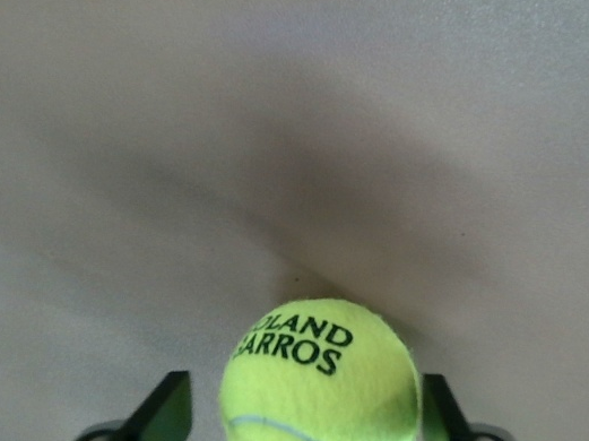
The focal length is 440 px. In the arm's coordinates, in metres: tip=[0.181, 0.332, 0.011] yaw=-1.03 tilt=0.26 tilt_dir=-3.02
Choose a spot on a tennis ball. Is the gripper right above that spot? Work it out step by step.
Tennis ball: pixel (320, 396)
Where the gripper would land: (310, 388)
Offset right in the picture ≈ 0.009 m
Offset up in the picture ≈ 0.027 m
Picture right, in the arm's axes = (cos(yaw), sin(yaw)) = (cos(-1.03), sin(-1.03)) = (0.515, -0.857)
Picture up, in the arm's axes = (-sin(yaw), cos(yaw)) = (0.857, 0.515)
Move = offset right × picture right + offset up × picture up = 0.009 × (0.515, -0.857) + 0.027 × (0.857, 0.515) = (0.028, 0.006) m
Goal = tip + move = (0.181, 0.332) + (0.028, 0.006) = (0.209, 0.338) m
Length of the move = √(0.028² + 0.006²) = 0.029 m
Lined up (within 0.02 m)? 0.029 ≥ 0.02, so no
